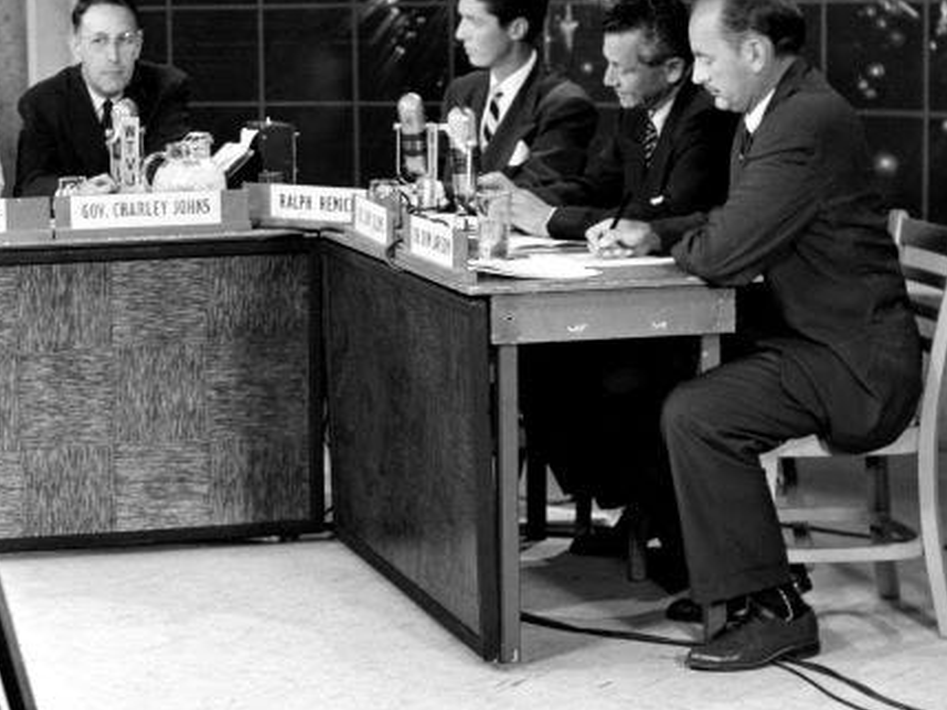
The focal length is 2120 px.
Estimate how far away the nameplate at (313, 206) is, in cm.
545.7
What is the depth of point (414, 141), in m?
5.047
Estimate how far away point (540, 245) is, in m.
5.145
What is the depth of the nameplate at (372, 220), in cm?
506.2
